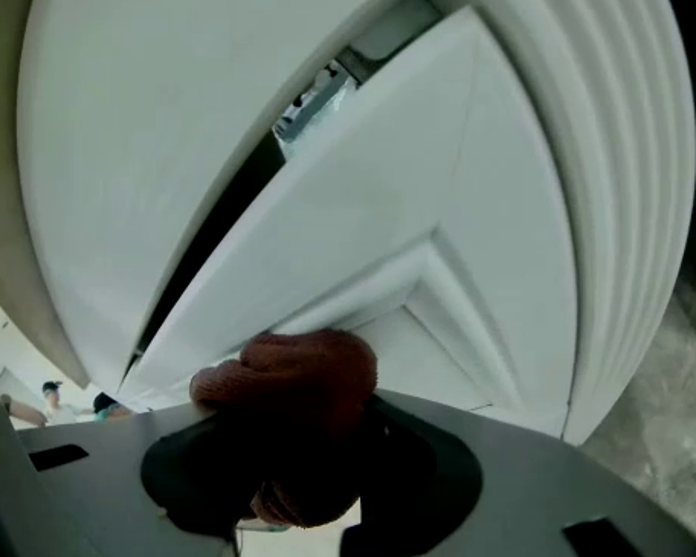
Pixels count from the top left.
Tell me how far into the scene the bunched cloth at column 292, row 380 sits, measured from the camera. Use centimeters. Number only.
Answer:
8.3
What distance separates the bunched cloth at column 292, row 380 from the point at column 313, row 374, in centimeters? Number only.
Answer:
0.9
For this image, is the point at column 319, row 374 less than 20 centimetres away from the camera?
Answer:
Yes.
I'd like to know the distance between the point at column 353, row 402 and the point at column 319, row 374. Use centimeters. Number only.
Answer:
1.8
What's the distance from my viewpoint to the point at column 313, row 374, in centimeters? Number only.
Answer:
8.4
